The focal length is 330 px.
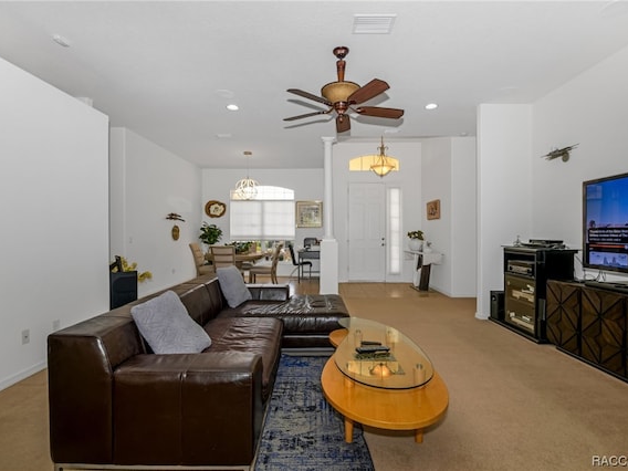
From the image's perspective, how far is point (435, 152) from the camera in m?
6.63

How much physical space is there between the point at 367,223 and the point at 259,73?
463 centimetres

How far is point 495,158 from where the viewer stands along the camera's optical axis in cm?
451

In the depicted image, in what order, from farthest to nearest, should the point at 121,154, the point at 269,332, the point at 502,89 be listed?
the point at 121,154, the point at 502,89, the point at 269,332

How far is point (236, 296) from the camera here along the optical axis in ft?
11.8

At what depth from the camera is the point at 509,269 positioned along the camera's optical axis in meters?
4.13

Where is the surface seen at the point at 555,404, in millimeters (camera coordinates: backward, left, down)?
(-2351, -1727, 1206)

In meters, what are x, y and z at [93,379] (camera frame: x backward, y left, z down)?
(-1.55, 1.03, 0.68)

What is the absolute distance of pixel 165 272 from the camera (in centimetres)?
680

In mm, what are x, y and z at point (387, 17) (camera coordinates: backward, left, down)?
(-2530, -564, -1675)

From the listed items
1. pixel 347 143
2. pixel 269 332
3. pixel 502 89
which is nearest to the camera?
pixel 269 332

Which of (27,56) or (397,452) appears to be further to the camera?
(27,56)

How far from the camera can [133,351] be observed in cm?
180

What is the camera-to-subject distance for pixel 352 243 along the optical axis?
7544mm

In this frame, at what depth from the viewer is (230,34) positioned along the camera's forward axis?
9.17 ft

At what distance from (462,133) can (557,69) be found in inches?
85.7

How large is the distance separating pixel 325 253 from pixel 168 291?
12.0 ft

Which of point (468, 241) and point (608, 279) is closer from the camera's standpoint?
point (608, 279)

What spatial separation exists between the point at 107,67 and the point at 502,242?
517 cm

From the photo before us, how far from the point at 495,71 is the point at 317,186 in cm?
576

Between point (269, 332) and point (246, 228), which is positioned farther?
point (246, 228)

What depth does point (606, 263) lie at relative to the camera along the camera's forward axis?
3018 millimetres

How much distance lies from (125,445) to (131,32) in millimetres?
3005
